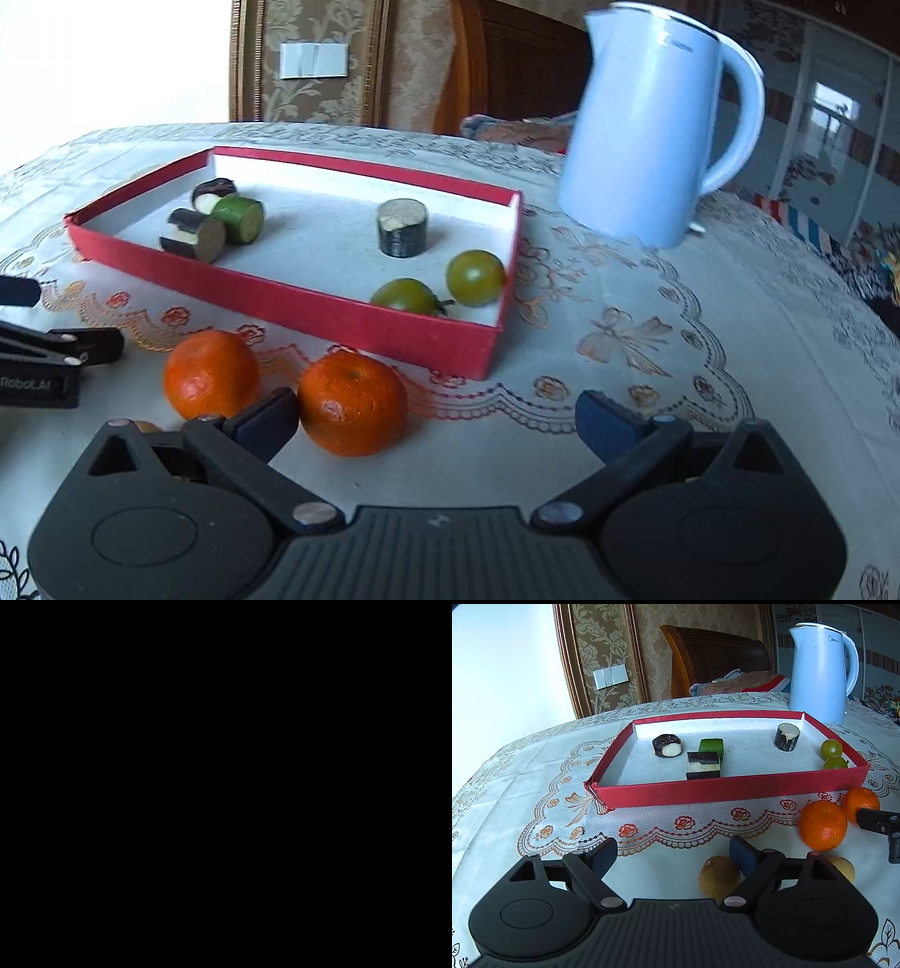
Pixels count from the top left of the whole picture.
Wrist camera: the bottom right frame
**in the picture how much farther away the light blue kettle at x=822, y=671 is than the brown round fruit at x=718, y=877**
About 19.3 cm

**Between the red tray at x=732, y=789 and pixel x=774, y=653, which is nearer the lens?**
The red tray at x=732, y=789

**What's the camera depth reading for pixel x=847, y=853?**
About 12.8 cm

